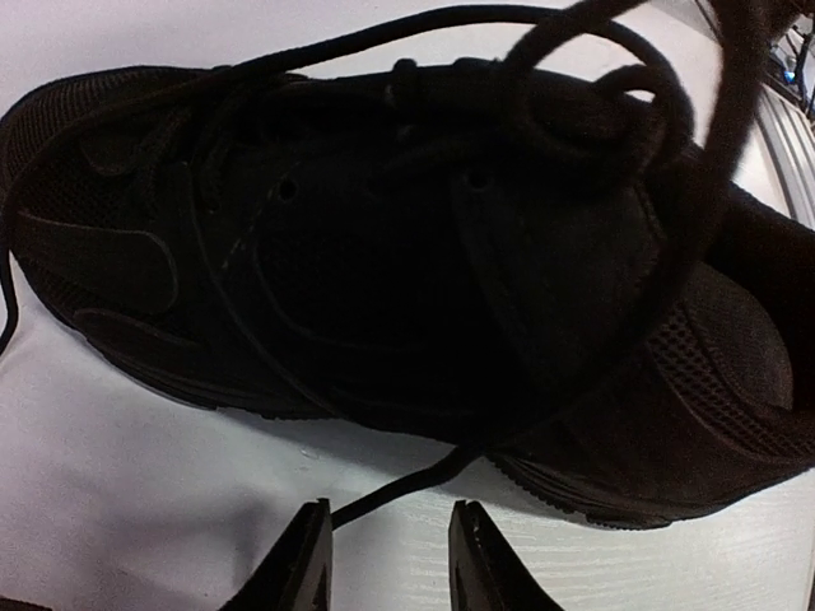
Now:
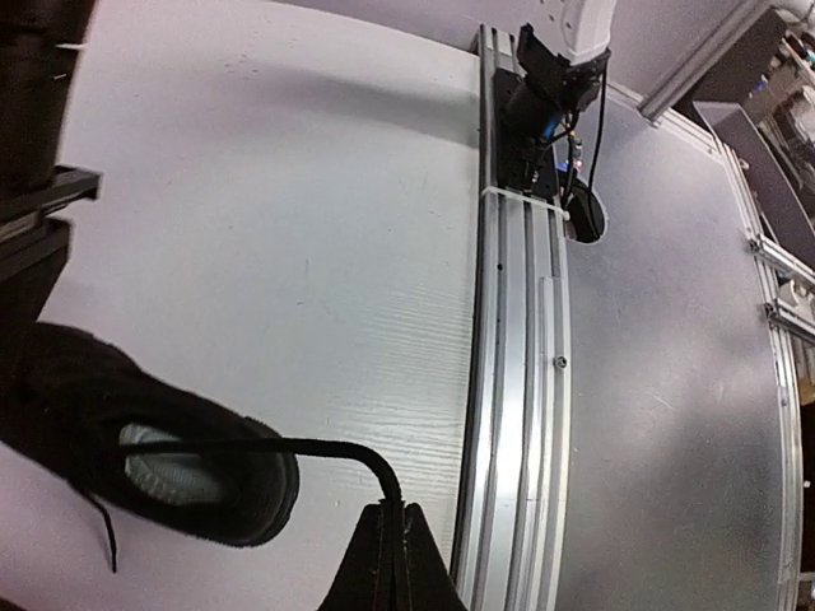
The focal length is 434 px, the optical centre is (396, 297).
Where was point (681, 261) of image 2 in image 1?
out of view
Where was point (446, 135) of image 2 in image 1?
[689, 25]
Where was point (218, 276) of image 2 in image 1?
hidden
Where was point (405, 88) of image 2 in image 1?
out of view
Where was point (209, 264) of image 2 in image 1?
hidden
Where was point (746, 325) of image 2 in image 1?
out of view
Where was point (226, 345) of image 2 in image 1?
hidden
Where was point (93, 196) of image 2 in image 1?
moved
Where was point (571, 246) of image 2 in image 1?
out of view
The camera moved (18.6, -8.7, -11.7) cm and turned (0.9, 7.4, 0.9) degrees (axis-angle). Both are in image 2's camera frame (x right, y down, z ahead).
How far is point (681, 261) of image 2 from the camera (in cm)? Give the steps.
In image 1: out of view, so can't triangulate
Estimated depth: about 48.0 cm
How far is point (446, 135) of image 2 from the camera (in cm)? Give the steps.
In image 1: (689, 25)
Lens distortion: too large to triangulate
Estimated depth: about 45.2 cm
